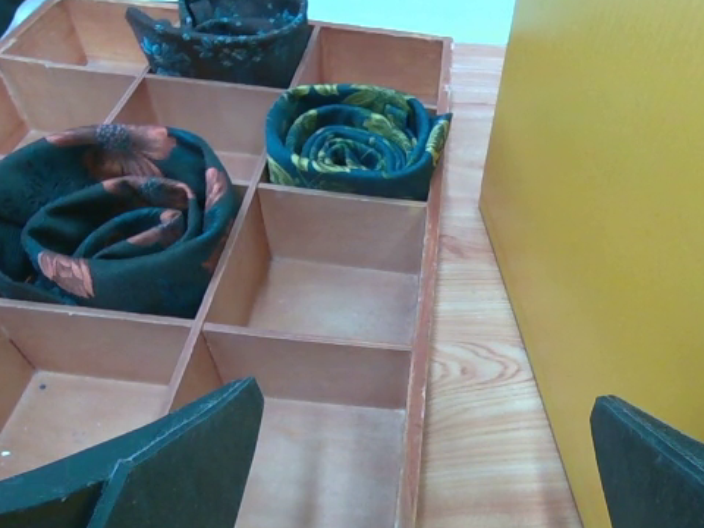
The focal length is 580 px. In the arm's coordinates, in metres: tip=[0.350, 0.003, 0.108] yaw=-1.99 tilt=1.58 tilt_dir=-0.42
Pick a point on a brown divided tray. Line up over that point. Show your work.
Brown divided tray: pixel (317, 308)
Going straight down, the gripper lands at: (416, 485)
Gap right in the picture ≈ -0.052 m
Gap up in the picture ≈ 0.108 m
Picture right, in the arm's axes = (cos(yaw), sin(yaw)) = (cos(-1.99), sin(-1.99)) = (-0.407, -0.913)
Picture up, in the arm's axes = (-sin(yaw), cos(yaw)) = (0.913, -0.407)
Move = gap right · picture right + gap up · picture up = -0.052 · (-0.407, -0.913) + 0.108 · (0.913, -0.407) = (0.120, 0.004) m
New position = tip + move = (0.350, 0.003) + (0.120, 0.004) = (0.470, 0.007) m
Length of the move = √(0.120² + 0.004²) = 0.120 m
Already lined up (within 0.02 m)? 0.120 ≥ 0.02, so no
